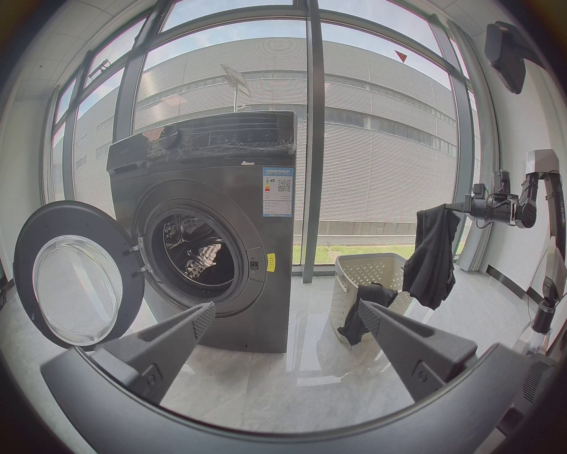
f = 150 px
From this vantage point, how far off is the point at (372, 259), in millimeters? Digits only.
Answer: 691
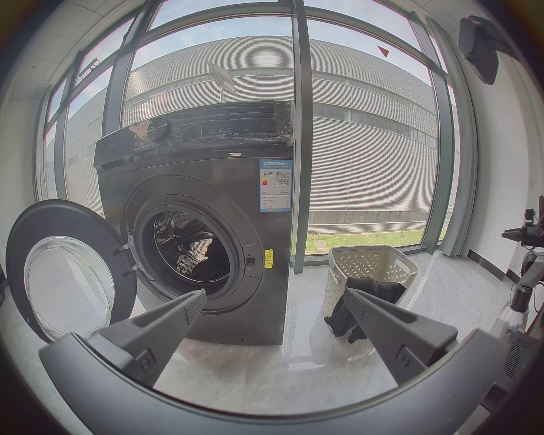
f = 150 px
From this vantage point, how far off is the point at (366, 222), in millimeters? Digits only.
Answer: 1066
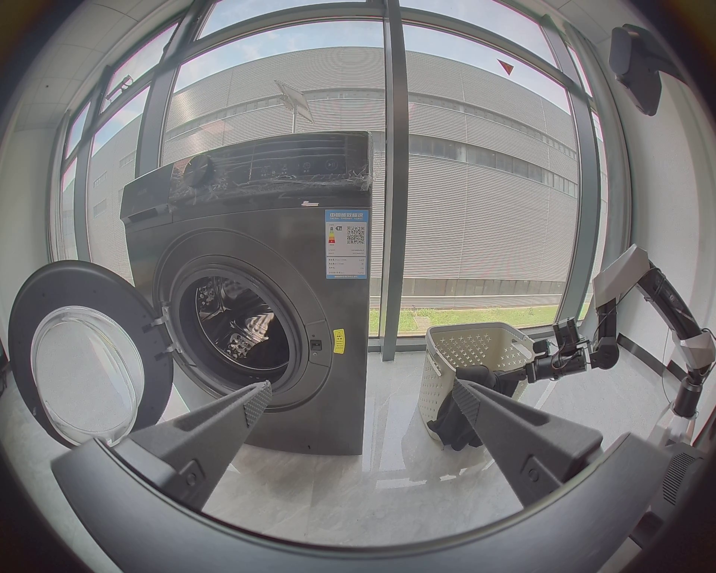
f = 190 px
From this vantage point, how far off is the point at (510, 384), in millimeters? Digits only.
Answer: 401
